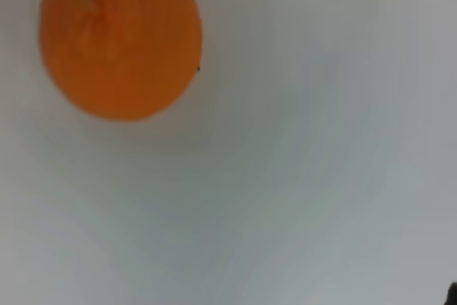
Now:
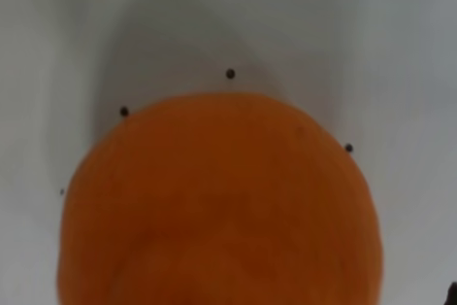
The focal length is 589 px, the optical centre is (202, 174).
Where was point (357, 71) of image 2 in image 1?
out of view
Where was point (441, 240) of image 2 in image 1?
[243, 62]
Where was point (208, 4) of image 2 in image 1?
out of view
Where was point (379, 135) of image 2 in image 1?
[199, 4]
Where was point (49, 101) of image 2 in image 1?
out of view
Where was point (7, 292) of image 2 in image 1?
out of view
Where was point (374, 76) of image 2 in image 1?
out of view
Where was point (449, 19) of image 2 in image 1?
out of view
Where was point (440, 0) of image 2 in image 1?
out of view
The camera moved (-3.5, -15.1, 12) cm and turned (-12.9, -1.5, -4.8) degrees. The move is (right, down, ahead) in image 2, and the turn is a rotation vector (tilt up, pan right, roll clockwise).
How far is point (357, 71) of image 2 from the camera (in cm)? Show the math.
Match in image 1: out of view, so can't triangulate
Depth by eye ≈ 17.0 cm
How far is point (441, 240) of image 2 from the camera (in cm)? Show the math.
Match in image 1: (243, 62)
Lens distortion: small
With the camera's turn undone = (243, 62) rotated by (12.9, 1.5, 4.8) degrees = (278, -80)
Disparity in y = -80 - 240 = -320 px
Pixels from centre = -80 - 174 = -254 px
Depth = (focal length * move down - pixels from centre * move ahead) / disparity = (589 * (-15.1) - (-254) * 12) / (-320) = (-8893.9 - (-3048)) / (-320) = -5845.9 / (-320) = 18.3 cm
